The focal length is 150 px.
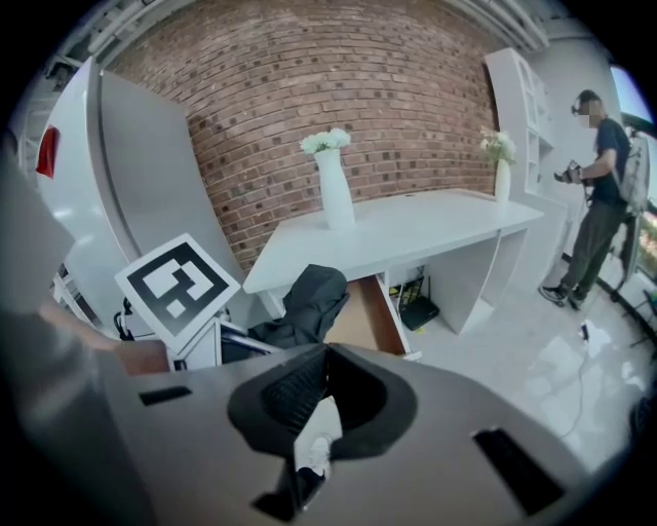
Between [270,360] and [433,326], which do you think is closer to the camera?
[270,360]

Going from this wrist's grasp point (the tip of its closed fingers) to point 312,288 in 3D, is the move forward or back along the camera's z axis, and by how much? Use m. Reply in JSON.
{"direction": "forward", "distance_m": 0.099}

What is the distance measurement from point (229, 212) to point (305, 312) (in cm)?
84.8

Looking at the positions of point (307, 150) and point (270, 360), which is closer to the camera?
point (270, 360)

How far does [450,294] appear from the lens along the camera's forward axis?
2.557 ft

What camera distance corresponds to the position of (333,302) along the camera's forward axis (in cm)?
20.5

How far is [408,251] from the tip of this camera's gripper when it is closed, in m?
0.285

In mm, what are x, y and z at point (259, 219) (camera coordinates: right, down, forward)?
(-390, -261, 794)

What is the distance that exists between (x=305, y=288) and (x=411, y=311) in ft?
3.242

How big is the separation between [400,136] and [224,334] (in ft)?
3.575

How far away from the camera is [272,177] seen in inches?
27.62

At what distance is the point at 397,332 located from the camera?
36.5 cm

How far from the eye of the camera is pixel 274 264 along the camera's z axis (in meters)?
0.382

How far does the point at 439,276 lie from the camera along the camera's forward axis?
846mm

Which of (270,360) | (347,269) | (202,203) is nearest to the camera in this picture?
(270,360)

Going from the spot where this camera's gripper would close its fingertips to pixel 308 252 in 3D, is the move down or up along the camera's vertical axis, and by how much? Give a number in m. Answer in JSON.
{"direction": "up", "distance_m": 0.090}

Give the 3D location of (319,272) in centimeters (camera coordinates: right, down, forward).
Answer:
(-1.5, 0.9, 23.1)

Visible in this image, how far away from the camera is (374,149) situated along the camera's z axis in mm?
705

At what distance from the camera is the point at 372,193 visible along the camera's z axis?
0.826 m

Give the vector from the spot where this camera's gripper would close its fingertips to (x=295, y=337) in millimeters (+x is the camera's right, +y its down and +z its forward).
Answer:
(-28, 18, 38)

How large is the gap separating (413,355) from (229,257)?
2.890 ft

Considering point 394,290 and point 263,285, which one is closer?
point 263,285

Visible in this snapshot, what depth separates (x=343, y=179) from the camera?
42.8cm

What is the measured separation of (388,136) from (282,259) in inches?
34.46

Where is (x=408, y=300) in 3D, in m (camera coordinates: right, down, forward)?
(0.564, 0.245, 1.036)

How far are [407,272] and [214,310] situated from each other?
113.8 cm

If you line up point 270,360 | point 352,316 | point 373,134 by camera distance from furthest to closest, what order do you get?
point 373,134 → point 352,316 → point 270,360
